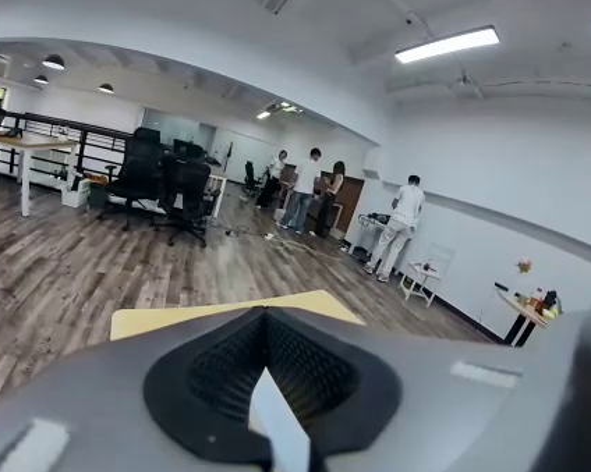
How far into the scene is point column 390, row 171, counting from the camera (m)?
~3.70 meters
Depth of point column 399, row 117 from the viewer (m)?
~3.50 meters
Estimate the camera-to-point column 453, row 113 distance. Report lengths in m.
~2.65 meters
